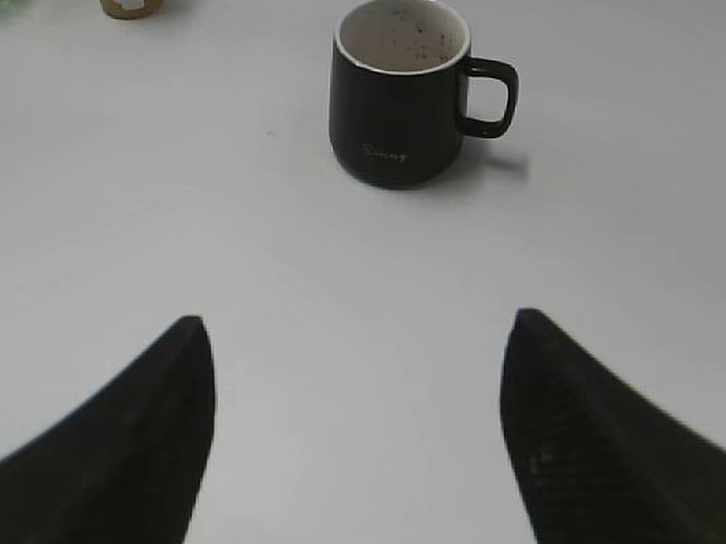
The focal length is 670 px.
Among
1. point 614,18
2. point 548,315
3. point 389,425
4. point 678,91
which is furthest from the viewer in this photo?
point 614,18

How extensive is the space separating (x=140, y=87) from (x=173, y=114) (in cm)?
4.0

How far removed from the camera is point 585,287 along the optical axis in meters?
0.385

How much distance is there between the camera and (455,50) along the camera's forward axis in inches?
15.96

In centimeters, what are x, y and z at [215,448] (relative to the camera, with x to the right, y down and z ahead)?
(-7.1, 8.4, 33.1)

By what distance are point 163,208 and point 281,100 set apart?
0.395 ft

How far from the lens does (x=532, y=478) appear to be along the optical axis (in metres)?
0.110

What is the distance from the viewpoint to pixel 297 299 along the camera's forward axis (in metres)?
0.379

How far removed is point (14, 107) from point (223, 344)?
251mm

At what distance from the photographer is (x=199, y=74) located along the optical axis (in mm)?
488

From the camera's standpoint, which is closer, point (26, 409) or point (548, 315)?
point (26, 409)

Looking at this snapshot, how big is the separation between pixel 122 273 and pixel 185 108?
14.0 centimetres

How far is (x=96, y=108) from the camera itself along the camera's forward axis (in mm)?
467

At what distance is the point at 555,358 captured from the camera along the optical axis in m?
0.100

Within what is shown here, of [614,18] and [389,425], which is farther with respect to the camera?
[614,18]

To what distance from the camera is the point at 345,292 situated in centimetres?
38.2

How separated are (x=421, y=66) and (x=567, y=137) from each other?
11.1cm

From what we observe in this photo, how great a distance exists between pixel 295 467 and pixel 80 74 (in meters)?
0.335

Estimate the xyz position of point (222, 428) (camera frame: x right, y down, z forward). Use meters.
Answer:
(-0.069, 0.076, 0.337)

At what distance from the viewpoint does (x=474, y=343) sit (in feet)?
1.195

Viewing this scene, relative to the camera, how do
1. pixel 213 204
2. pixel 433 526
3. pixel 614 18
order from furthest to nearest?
pixel 614 18 → pixel 213 204 → pixel 433 526

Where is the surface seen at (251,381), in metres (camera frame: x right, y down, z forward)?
(-0.057, 0.056, 0.351)
